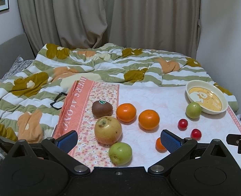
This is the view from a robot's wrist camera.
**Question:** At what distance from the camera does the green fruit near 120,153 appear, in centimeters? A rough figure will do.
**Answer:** 26

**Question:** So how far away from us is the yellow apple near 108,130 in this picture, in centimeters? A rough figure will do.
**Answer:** 30

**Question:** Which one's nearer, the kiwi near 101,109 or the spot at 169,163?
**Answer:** spot at 169,163

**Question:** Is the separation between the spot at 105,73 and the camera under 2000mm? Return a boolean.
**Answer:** True

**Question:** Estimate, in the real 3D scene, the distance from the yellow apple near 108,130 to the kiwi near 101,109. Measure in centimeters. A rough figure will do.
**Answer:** 10

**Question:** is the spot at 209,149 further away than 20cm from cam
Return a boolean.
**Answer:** False

